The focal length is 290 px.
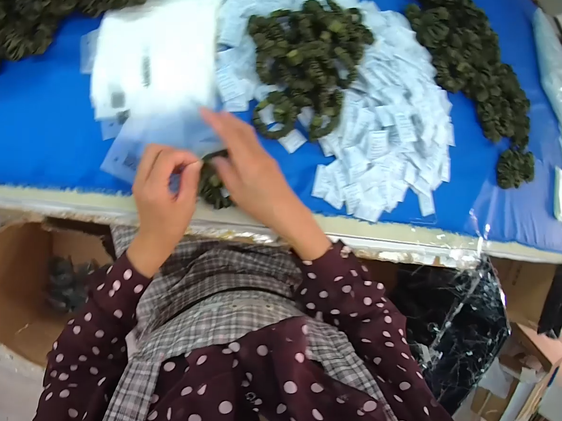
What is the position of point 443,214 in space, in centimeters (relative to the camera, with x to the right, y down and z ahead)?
(32.9, 0.3, 51.8)

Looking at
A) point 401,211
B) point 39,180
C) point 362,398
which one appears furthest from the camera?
point 401,211

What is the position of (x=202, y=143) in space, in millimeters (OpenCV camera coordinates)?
(-97, -87, 355)

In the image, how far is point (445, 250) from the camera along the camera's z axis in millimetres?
518

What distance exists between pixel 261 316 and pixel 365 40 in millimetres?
428

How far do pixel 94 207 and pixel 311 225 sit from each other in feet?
0.988

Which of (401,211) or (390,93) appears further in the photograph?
(401,211)

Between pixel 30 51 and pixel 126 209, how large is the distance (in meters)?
0.316

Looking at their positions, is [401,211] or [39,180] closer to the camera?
[39,180]

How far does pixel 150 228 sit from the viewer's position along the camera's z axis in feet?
1.040

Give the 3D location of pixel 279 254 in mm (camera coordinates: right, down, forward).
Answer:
(-3, 80, 534)

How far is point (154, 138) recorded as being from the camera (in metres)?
0.338

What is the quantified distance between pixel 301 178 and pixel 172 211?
201 millimetres

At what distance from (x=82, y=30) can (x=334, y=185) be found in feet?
1.550

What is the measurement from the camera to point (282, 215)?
341 millimetres

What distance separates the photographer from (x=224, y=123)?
330 millimetres

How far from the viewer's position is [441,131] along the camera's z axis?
0.458 meters

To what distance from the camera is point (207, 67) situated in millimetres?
381

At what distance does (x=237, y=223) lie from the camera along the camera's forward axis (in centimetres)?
41.1

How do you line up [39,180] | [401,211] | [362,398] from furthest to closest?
[401,211] → [39,180] → [362,398]

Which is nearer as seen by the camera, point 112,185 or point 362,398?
point 362,398

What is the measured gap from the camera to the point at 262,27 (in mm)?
351

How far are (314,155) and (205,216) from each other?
18.5 cm
